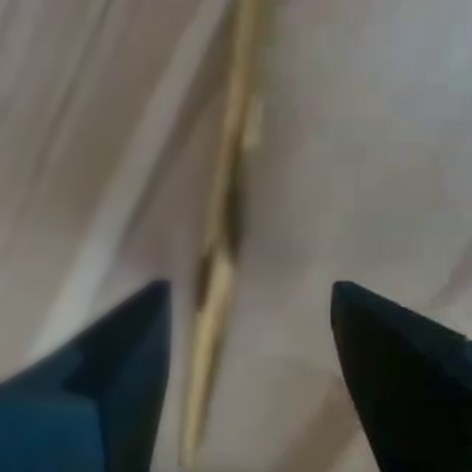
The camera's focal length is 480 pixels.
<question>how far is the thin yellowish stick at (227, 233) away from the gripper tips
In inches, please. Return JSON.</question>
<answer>{"estimate_in": 0.8}</answer>
